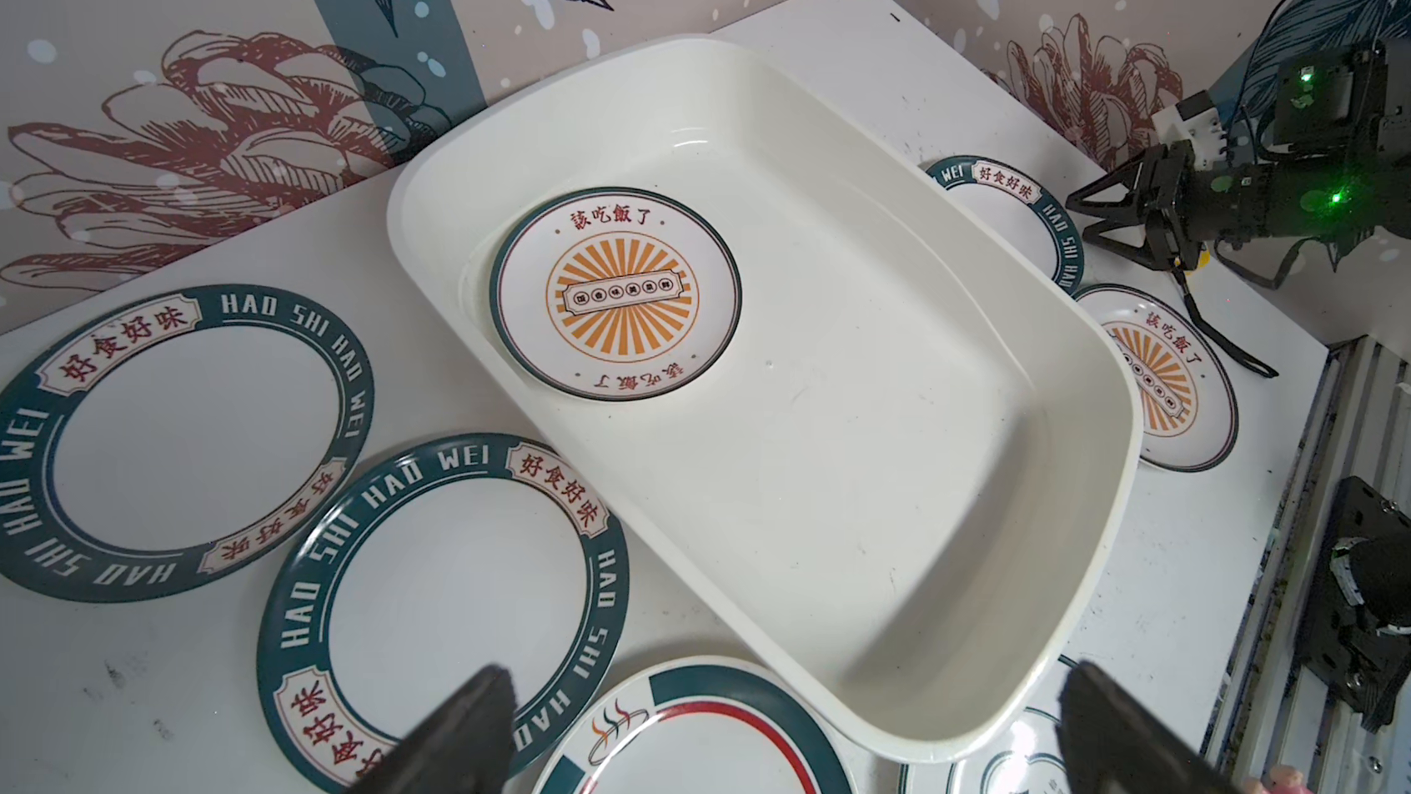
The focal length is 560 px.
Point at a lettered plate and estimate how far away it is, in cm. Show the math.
Position in the image: (692, 783)
Edges: (545, 768), (844, 768)
Span in pixels = 844 - 545 = 299 px
True span ≈ 15.9 cm
Depth = focal length · true span / span in pixels = 560 · 15.9 / 299 = 29.8 cm
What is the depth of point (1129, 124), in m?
0.684
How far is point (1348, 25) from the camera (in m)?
0.511
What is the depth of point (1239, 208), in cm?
45.7
